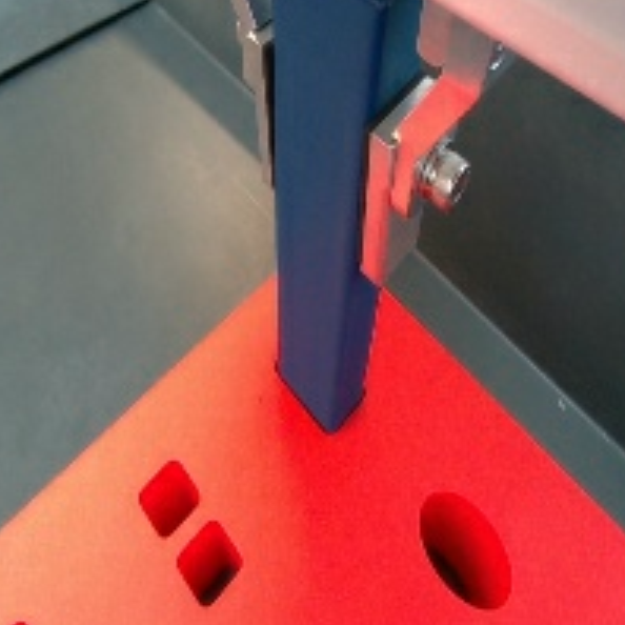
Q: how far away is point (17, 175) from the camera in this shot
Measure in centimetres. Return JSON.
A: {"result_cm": 32.7}
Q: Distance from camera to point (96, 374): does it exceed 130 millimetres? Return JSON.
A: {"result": true}
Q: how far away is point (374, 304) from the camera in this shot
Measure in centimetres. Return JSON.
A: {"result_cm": 16.7}
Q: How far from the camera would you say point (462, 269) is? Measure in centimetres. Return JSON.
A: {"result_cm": 29.4}
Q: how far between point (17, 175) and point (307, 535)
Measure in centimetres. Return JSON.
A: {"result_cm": 27.8}
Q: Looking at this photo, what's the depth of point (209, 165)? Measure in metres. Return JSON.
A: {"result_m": 0.338}
